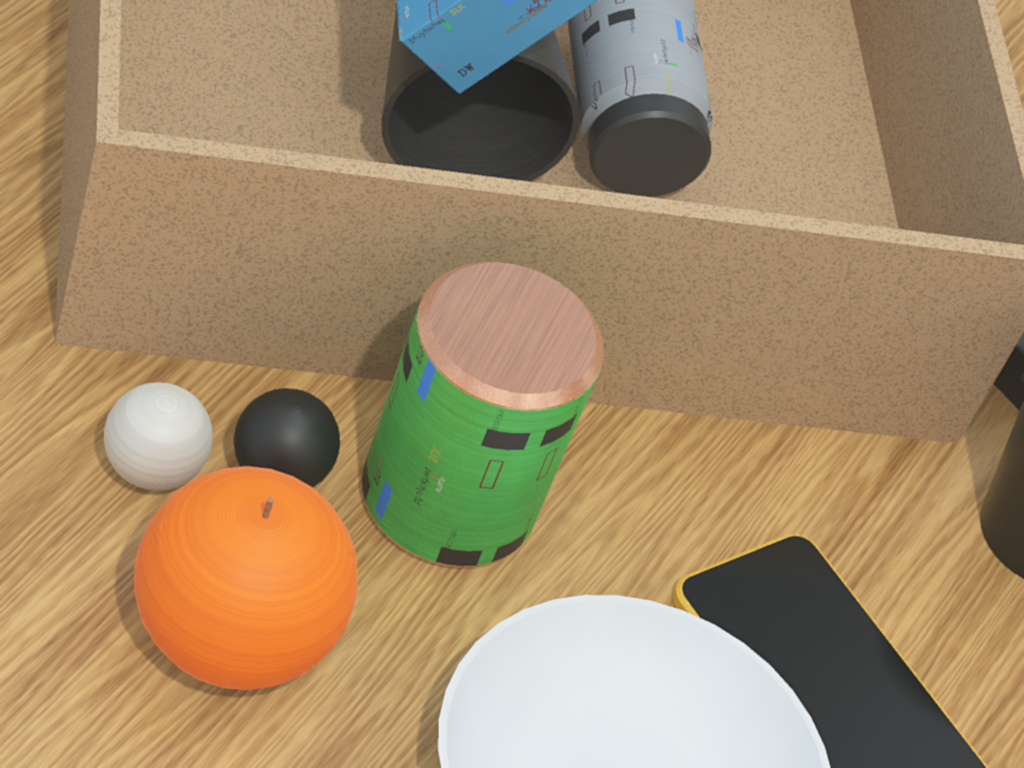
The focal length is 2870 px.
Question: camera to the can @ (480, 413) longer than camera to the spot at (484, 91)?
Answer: No

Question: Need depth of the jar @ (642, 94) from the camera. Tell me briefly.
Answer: Somewhere near 128.3 centimeters.

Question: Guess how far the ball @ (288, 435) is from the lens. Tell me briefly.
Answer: Close to 113.1 centimeters.

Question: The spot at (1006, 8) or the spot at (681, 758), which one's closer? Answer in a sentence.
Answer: It looks like the spot at (681, 758) is nearer.

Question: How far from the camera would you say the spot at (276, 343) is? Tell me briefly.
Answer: Somewhere near 119.1 centimeters.

